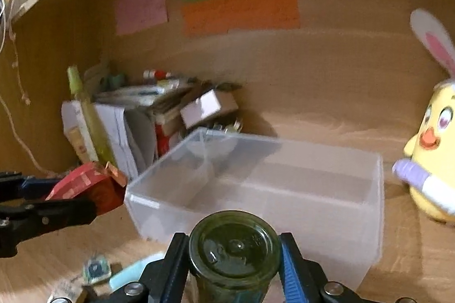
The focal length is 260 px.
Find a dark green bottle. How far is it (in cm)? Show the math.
Location: (234, 247)
Endpoints: (190, 269), (279, 264)
Size in pixels = sqrt((279 - 190)**2 + (269 - 264)**2) = 89 px
Actual size ~ 3.8 cm
Distance = focal length * actual size / size in pixels = 260 * 3.8 / 89 = 11.1 cm
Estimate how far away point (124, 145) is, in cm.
38.4
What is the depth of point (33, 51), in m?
0.356
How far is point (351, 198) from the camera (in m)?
0.312
